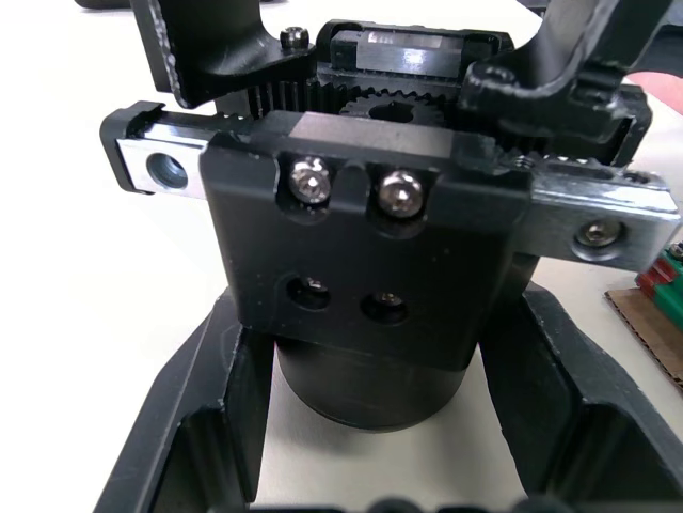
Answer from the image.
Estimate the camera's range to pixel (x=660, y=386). 10.0 cm.
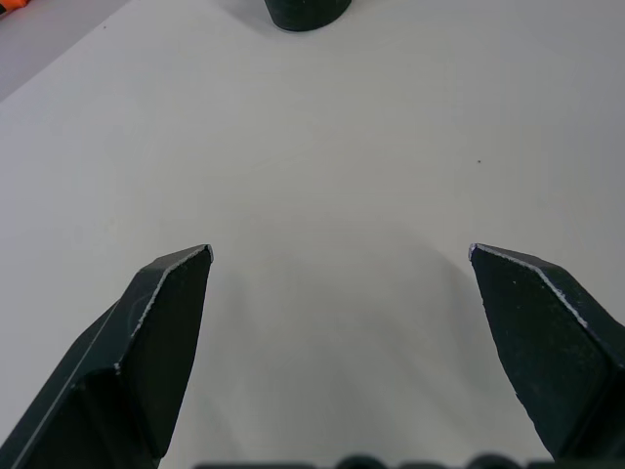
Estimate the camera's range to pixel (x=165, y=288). 7.1 cm.
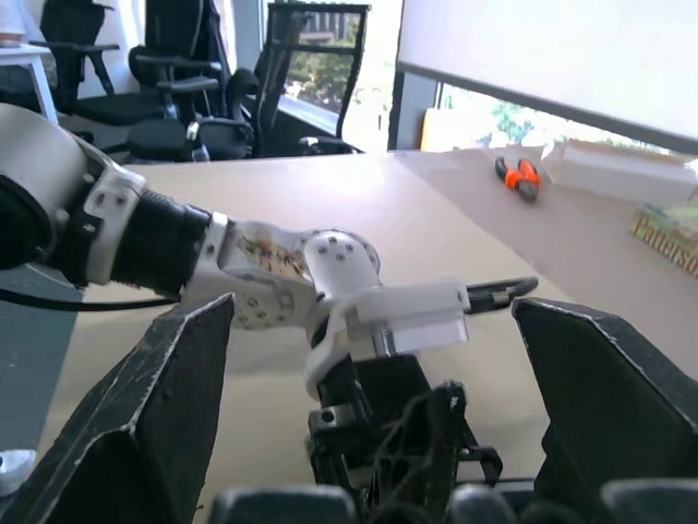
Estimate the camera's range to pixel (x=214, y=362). 9.0 cm.
